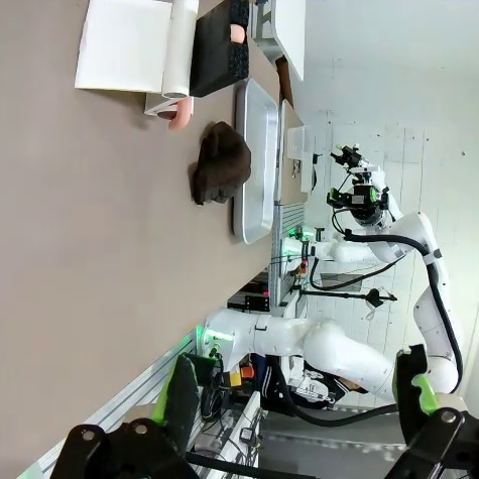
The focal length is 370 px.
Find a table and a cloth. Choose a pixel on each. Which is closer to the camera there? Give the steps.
Table: pixel (65, 248), depth ≈ 30.4 cm
Cloth: pixel (220, 164), depth ≈ 56.9 cm
Depths: 30.4 < 56.9
Closer: table
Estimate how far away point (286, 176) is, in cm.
236.1
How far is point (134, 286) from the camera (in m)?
0.426
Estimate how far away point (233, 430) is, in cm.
97.0
